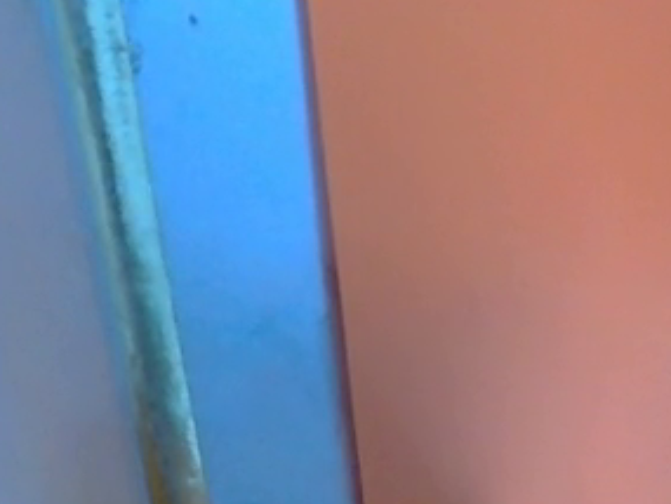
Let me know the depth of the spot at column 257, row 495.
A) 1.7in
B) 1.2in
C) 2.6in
C
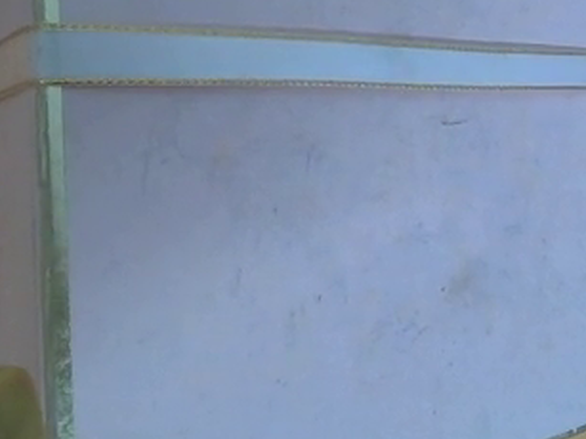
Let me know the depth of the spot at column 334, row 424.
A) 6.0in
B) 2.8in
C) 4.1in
A
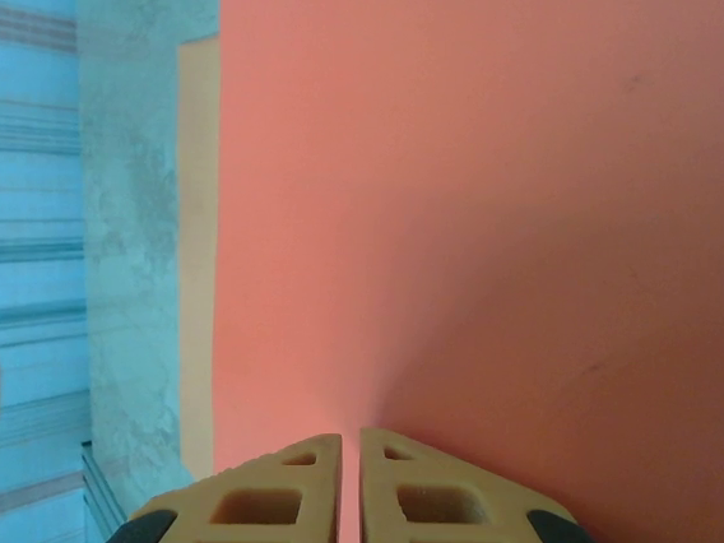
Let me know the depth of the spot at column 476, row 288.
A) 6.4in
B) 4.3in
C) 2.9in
C
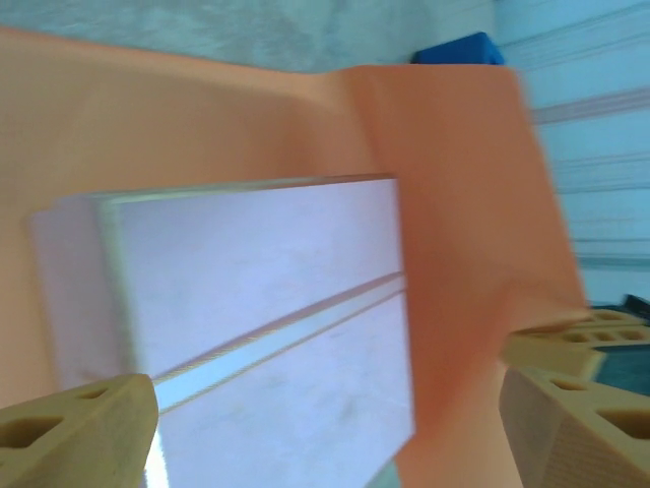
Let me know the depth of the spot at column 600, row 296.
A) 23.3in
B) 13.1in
A
